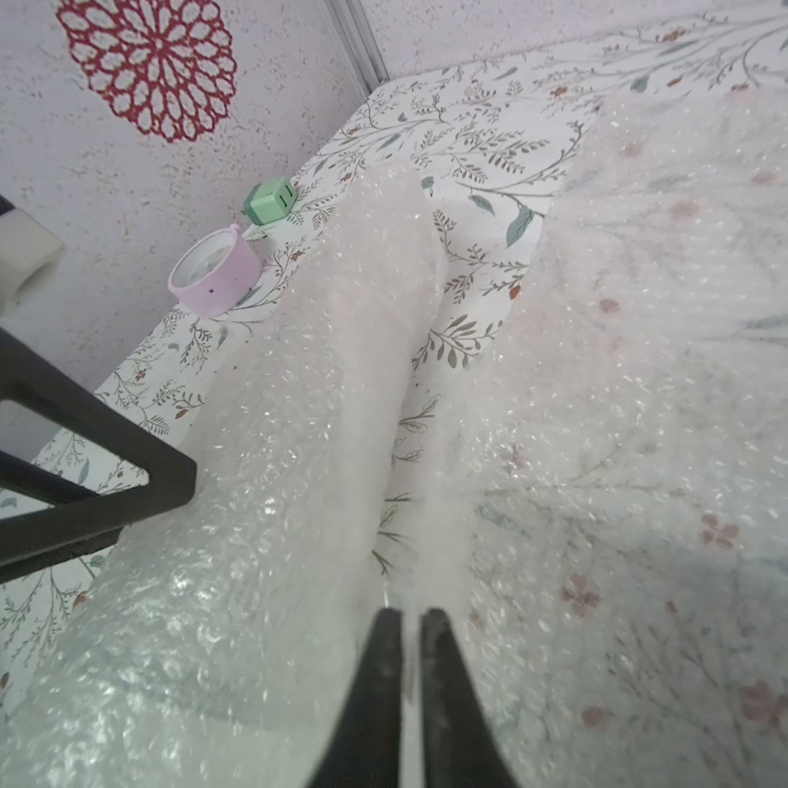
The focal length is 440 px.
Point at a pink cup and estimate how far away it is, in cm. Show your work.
Location: (214, 274)
Edges: (184, 305), (247, 242)
Span in pixels = sqrt((247 - 184)^2 + (305 - 242)^2) = 89 px
True span ≈ 8.0 cm
Distance from the camera = focal length * true span / span in pixels = 440 * 8.0 / 89 = 39.6 cm
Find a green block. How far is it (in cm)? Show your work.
Location: (270, 201)
Edges: (244, 212), (294, 191)
Span in pixels = sqrt((294 - 244)^2 + (212 - 191)^2) = 54 px
True span ≈ 5.9 cm
Distance from the camera = focal length * true span / span in pixels = 440 * 5.9 / 54 = 48.1 cm
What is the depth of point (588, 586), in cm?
17.1
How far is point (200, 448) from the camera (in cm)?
16.4
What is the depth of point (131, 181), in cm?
48.1
